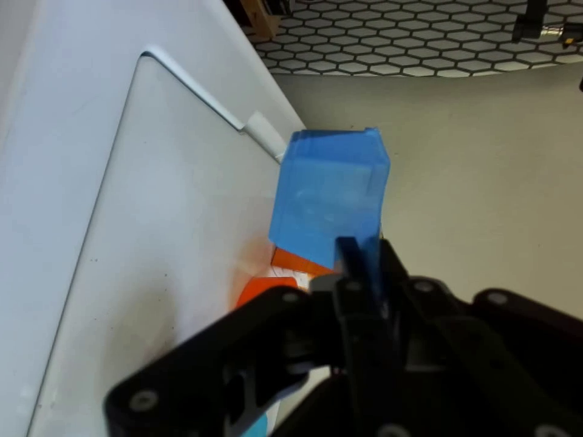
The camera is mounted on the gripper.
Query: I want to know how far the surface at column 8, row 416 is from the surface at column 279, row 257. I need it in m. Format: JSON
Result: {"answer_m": 0.389}
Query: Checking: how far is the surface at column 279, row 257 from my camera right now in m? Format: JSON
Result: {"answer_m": 0.612}
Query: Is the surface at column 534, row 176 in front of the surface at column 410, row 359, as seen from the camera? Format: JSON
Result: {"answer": false}
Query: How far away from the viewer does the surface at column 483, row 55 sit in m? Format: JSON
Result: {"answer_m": 0.830}
